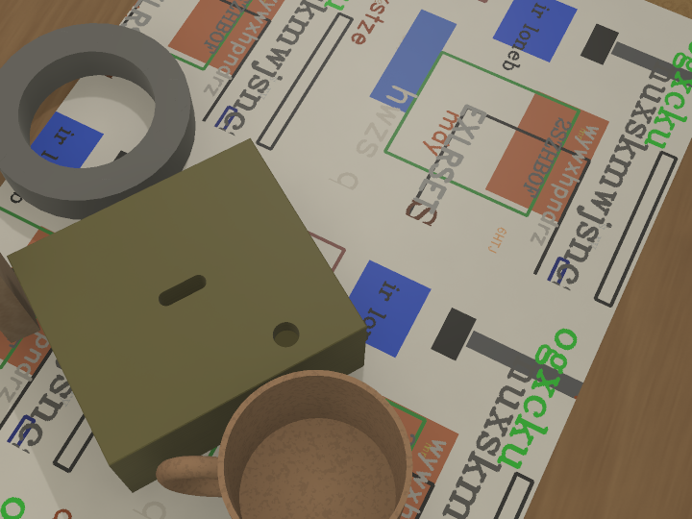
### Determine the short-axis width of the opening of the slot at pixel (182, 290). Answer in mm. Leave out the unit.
8

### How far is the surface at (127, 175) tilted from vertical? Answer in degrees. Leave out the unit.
90

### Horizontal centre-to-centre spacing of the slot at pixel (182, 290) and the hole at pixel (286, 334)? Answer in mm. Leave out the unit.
55

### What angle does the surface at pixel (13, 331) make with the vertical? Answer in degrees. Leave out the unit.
0

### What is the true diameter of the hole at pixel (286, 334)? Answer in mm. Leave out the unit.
13

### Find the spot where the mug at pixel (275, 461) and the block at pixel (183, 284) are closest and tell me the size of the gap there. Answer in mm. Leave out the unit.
5

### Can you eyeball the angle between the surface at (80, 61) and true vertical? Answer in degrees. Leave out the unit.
0

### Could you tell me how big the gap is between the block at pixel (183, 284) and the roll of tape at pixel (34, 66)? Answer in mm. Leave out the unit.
24

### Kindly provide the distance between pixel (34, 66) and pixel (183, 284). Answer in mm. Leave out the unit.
180

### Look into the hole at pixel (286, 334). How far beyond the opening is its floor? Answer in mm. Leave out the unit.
11

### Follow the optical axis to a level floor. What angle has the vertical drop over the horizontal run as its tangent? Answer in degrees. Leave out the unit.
66

